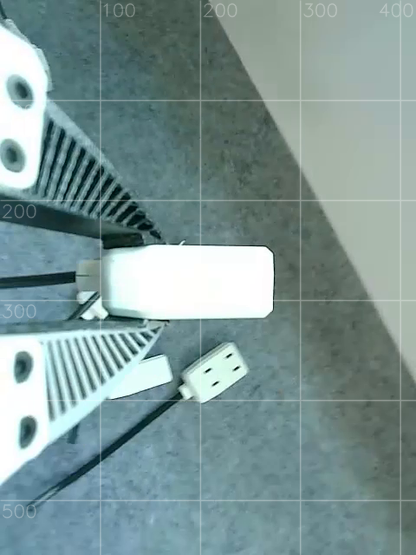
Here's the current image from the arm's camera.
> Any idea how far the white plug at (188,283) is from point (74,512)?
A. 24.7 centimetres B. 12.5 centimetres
A. 24.7 centimetres
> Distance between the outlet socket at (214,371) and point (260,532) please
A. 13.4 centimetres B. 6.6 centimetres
A. 13.4 centimetres
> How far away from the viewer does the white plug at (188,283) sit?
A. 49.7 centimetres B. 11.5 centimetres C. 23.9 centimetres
B. 11.5 centimetres
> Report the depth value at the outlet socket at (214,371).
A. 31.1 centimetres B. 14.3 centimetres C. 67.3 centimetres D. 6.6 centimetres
A. 31.1 centimetres
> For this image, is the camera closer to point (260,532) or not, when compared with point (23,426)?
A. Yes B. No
B. No
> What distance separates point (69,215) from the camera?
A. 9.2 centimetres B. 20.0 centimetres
A. 9.2 centimetres
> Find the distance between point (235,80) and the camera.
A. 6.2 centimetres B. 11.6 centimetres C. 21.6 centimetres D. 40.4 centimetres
D. 40.4 centimetres
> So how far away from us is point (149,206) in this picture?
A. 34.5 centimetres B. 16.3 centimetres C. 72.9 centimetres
A. 34.5 centimetres
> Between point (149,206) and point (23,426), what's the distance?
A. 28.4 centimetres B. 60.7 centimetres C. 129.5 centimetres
A. 28.4 centimetres
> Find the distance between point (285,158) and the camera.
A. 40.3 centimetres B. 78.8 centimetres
A. 40.3 centimetres
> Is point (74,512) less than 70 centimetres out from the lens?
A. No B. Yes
B. Yes
